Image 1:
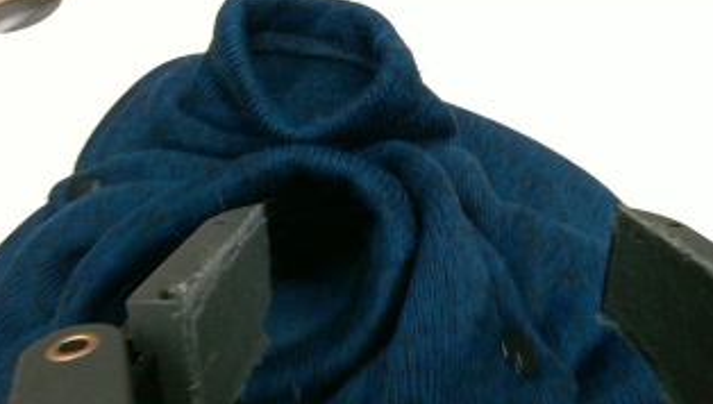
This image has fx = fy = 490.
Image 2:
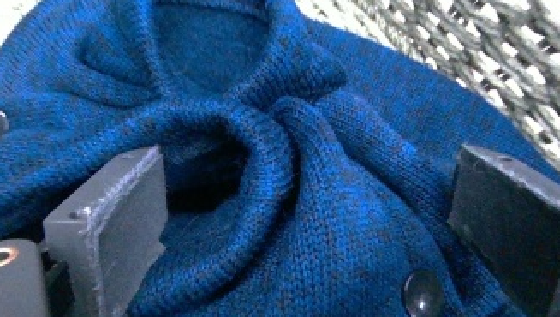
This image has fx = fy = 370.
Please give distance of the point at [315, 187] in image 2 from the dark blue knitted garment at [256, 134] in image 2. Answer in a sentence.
A straight line from the point at [315, 187] in image 2 to the dark blue knitted garment at [256, 134] in image 2 would be 2 cm long.
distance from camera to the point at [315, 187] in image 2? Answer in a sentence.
The camera is separated from the point at [315, 187] in image 2 by 8 cm.
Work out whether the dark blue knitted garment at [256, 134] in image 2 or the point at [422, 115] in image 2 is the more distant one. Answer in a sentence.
Of the pair the dark blue knitted garment at [256, 134] in image 2 and the point at [422, 115] in image 2, the one farther out is the point at [422, 115] in image 2.
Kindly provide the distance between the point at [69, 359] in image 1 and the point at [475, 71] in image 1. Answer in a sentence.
Measured point to point, the point at [69, 359] in image 1 and the point at [475, 71] in image 1 are 21 cm apart.
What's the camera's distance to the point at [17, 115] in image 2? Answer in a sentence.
The point at [17, 115] in image 2 sits 10 cm from the camera.
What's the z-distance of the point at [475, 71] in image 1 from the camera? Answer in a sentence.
Along the camera's viewing axis, the point at [475, 71] in image 1 is 23 cm out.
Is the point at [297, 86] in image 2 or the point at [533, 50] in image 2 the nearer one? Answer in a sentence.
For the point at [297, 86] in image 2 versus the point at [533, 50] in image 2, closer to the camera is the point at [297, 86] in image 2.
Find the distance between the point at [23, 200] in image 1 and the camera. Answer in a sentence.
The distance from the camera to the point at [23, 200] in image 1 is 19 cm.
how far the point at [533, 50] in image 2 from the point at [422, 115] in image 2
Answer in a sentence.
distance from the point at [533, 50] in image 2 to the point at [422, 115] in image 2 is roughly 4 cm
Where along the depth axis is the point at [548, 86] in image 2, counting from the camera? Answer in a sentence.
The z-distance from the camera to the point at [548, 86] in image 2 is 12 cm.
